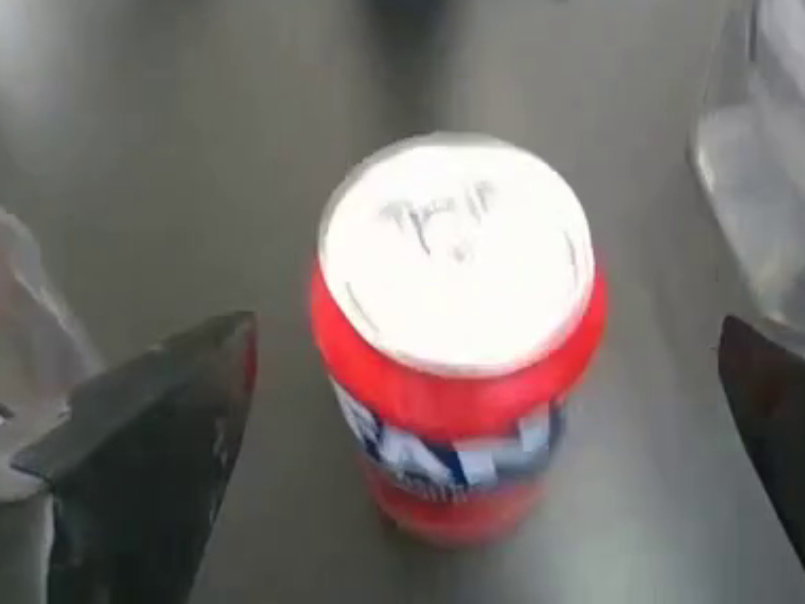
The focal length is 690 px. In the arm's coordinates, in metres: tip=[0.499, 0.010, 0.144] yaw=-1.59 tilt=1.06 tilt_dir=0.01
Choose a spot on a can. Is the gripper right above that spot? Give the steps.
Can: pixel (456, 340)
Spot straight below the gripper: (487, 401)
Gap right in the picture ≈ -0.005 m
Gap up in the picture ≈ 0.007 m
Picture right, in the arm's axes = (cos(yaw), sin(yaw)) = (cos(-1.59), sin(-1.59)) = (-0.019, -1.000)
Picture up, in the arm's axes = (-sin(yaw), cos(yaw)) = (1.000, -0.019)
Move = gap right * picture right + gap up * picture up = -0.005 * (-0.019, -1.000) + 0.007 * (1.000, -0.019) = (0.007, 0.005) m
Goal = tip + move = (0.499, 0.010) + (0.007, 0.005) = (0.506, 0.015) m
Distance to move = sqrt(0.007^2 + 0.005^2) = 0.009 m
Lined up (within 0.02 m)? 0.009 < 0.02, so yes
